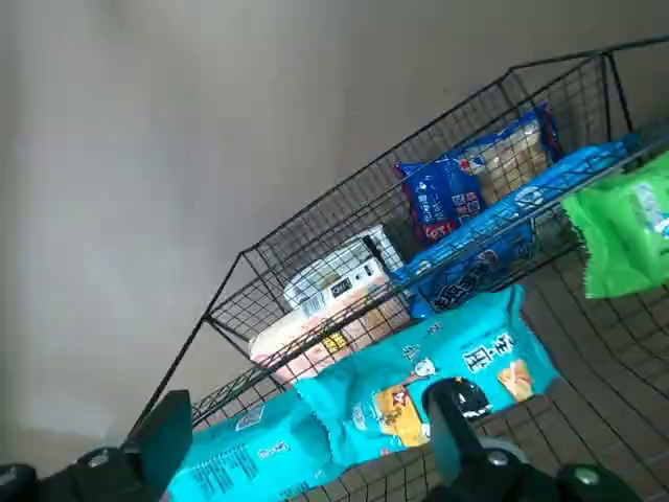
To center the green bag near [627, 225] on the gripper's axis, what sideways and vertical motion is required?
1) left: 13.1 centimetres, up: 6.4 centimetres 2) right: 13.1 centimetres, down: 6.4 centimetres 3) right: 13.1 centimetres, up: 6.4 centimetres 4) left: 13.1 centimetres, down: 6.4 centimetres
3) right: 13.1 centimetres, up: 6.4 centimetres
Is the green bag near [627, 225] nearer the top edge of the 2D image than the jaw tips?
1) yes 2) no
1) yes
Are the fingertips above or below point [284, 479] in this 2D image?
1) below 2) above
2) above
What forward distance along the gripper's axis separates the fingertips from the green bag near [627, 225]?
2.1 centimetres
